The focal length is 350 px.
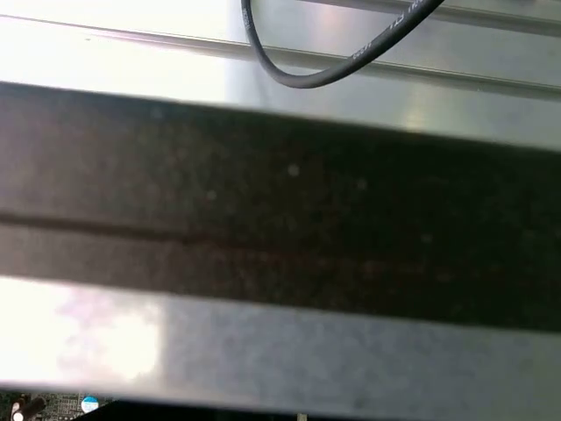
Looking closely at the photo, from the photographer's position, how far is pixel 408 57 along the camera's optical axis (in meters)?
0.20

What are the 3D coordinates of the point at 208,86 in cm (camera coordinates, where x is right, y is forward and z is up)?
(-4.1, 19.9, 7.5)

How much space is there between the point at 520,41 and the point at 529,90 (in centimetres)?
3.0

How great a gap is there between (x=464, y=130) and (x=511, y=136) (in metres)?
0.03

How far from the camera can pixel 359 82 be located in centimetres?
20.4

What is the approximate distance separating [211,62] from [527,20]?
0.19 m

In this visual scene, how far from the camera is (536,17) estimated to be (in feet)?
0.68

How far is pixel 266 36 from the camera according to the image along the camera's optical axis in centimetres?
19.6

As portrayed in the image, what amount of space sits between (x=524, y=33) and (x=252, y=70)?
0.17 meters

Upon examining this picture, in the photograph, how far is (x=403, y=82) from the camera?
20.4cm

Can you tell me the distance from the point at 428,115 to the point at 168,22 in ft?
0.52

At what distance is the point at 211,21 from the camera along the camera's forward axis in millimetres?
196

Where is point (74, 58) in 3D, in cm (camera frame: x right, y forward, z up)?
(-11.7, 19.6, 9.1)

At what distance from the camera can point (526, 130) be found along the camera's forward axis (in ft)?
0.68

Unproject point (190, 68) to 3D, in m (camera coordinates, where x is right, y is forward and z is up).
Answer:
(-0.051, 0.199, 0.085)

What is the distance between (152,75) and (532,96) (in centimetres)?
22.6

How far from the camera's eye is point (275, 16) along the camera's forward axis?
0.20 metres

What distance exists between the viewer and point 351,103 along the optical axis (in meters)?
0.20
